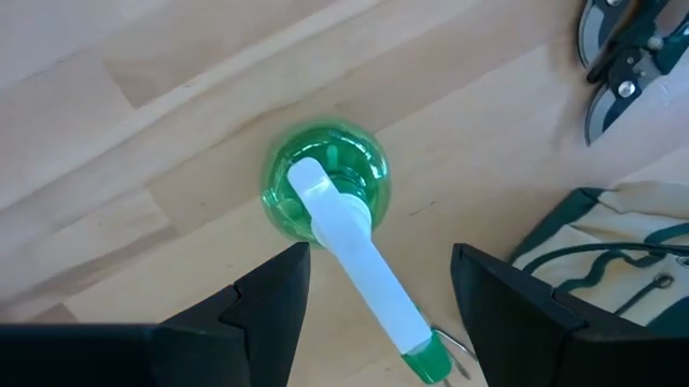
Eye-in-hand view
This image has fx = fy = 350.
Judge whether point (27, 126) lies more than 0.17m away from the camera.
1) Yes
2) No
1

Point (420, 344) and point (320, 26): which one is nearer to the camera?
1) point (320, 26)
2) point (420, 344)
2

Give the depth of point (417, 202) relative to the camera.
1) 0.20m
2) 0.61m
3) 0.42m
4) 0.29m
4

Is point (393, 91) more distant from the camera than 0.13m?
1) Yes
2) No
1

